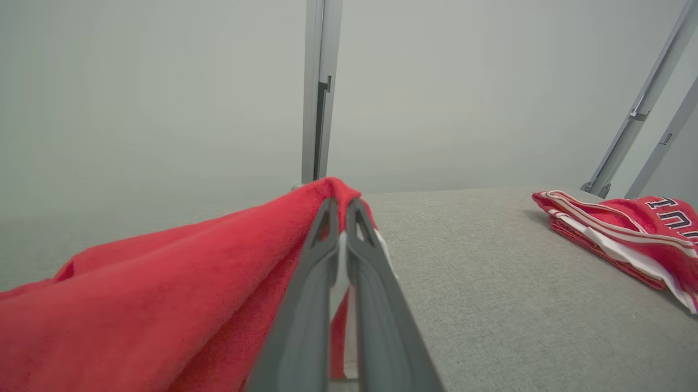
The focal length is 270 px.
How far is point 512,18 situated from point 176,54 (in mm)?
706

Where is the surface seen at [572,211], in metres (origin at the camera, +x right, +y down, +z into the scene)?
(0.298, 0.031, 0.347)

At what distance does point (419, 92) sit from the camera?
0.627 m

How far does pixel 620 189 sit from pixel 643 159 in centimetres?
12.1

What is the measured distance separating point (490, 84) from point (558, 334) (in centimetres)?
61.1

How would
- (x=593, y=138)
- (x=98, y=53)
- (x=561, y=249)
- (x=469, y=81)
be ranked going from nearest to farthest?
(x=561, y=249), (x=98, y=53), (x=469, y=81), (x=593, y=138)

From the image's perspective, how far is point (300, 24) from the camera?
495 millimetres

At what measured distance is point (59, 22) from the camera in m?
0.394

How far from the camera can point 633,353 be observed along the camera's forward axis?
0.210 m

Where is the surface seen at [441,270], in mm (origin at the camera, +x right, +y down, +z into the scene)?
(94, 84, 270)

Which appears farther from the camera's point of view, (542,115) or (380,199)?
(542,115)

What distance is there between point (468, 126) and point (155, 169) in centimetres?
75.1

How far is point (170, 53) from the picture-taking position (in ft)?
1.511

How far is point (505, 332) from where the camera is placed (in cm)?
21.6

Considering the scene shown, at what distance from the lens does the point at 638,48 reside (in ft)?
2.340

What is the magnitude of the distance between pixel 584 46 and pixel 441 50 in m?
0.423

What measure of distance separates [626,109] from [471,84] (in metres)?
0.627

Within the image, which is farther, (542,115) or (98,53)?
(542,115)

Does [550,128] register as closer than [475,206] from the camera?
No

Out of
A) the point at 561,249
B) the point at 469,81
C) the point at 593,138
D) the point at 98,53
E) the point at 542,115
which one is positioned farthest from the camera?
the point at 593,138

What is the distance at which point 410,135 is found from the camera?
0.680 metres

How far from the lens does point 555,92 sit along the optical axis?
2.364 ft

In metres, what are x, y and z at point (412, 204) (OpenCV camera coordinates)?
(0.093, 0.024, 0.392)
